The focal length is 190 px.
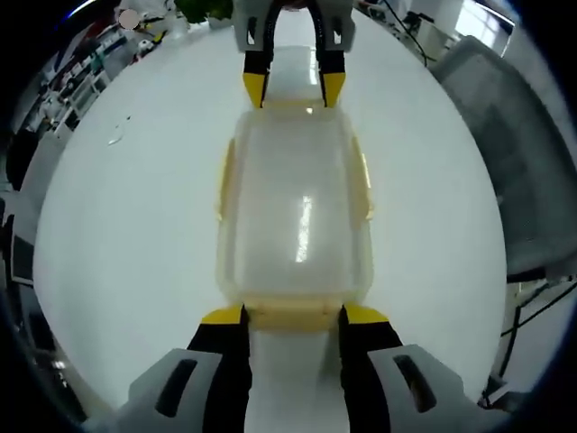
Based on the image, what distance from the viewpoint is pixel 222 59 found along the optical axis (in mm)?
252

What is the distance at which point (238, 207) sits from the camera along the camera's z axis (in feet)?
0.47

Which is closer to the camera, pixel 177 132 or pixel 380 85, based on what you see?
pixel 177 132

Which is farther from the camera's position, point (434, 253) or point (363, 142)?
point (363, 142)

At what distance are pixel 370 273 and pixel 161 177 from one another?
214 millimetres

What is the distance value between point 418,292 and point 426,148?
0.15 metres

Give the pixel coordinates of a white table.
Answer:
(125, 226)

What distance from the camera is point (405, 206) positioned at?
14.6 cm

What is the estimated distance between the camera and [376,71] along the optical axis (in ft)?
0.73

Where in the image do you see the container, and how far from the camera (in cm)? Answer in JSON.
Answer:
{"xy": [297, 212], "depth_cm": 14.0}

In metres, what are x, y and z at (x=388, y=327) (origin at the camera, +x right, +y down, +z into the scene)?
(0.045, 0.052, 0.072)

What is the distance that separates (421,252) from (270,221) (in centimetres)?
12.6

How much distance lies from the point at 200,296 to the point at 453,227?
0.765ft

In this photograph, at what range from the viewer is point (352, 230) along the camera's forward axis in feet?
0.44

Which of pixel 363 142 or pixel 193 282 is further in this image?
pixel 363 142

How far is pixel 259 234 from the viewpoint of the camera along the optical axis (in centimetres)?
13.6

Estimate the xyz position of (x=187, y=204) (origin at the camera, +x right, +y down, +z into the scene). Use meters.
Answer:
(-0.094, -0.011, 0.152)

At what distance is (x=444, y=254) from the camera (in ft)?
0.43

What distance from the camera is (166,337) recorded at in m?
0.11
